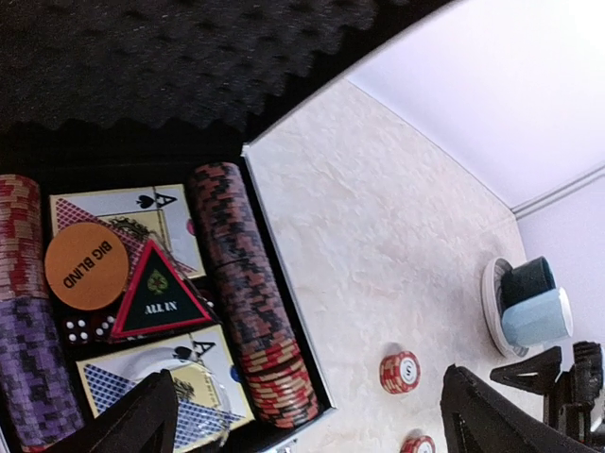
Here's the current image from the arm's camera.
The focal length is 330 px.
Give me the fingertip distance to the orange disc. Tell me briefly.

Distance is 0.134 m.

